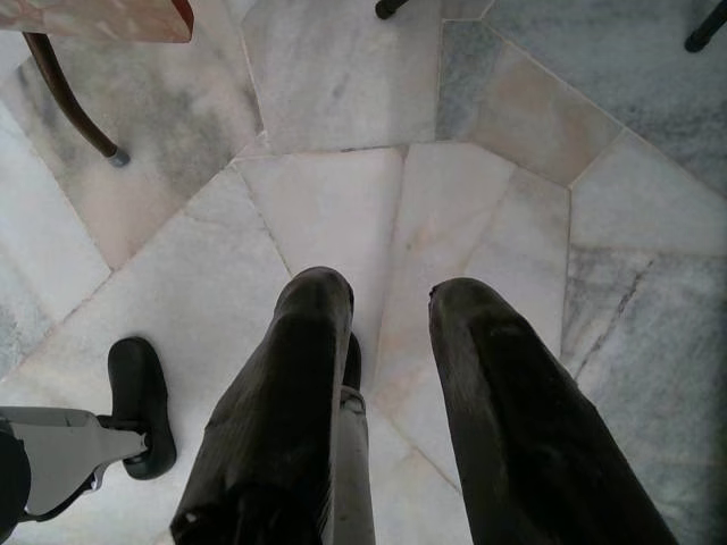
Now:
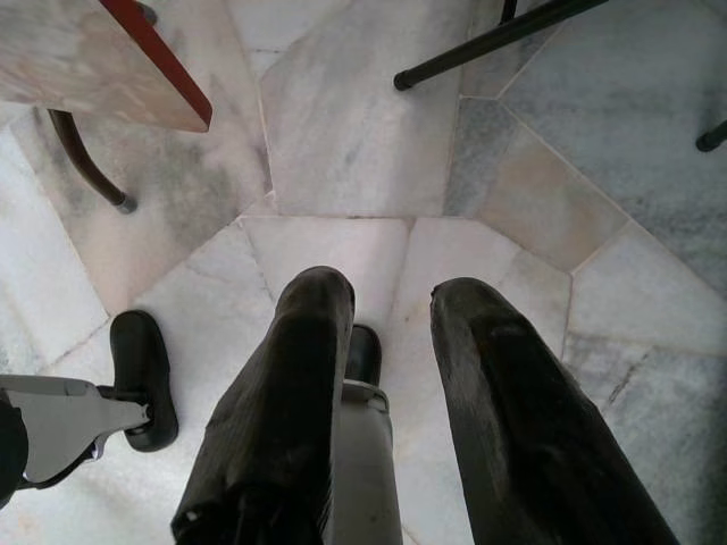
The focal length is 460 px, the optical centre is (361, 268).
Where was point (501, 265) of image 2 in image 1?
[498, 185]
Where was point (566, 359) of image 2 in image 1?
[571, 273]
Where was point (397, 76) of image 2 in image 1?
[378, 5]
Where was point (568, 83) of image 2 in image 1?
out of view
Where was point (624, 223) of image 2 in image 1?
[618, 131]
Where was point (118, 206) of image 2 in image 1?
[111, 158]
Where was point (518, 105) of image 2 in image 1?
[501, 23]
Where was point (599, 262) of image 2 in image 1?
[596, 174]
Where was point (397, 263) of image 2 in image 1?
[393, 192]
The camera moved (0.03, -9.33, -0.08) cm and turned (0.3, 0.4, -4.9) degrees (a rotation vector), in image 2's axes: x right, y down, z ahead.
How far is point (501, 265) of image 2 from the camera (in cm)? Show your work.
Match in image 1: (498, 185)
Lens distortion: small
Without the rotation = (498, 185) rotated by (-0.3, -0.4, 4.9) degrees = (501, 199)
Parallax in y = 199 - 265 = -66 px
Pixels from centre = 199 - 268 = -69 px
Depth = (focal length * move down - pixels from centre * move ahead) / parallax = (460 * (-9.33) - (-69) * (-0.08)) / (-66) = (-4291.8 - 5.52) / (-66) = -4297.32 / (-66) = 65.1 cm
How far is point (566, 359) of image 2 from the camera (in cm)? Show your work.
Match in image 1: (571, 273)
Lens distortion: small
Without the rotation = (571, 273) rotated by (-0.3, -0.4, 4.9) degrees = (566, 293)
Parallax in y = 293 - 359 = -66 px
Pixels from centre = 293 - 268 = 25 px
Depth = (focal length * move down - pixels from centre * move ahead) / parallax = (460 * (-9.33) - 25 * (-0.08)) / (-66) = (-4291.8 - (-2)) / (-66) = -4289.8 / (-66) = 65.0 cm
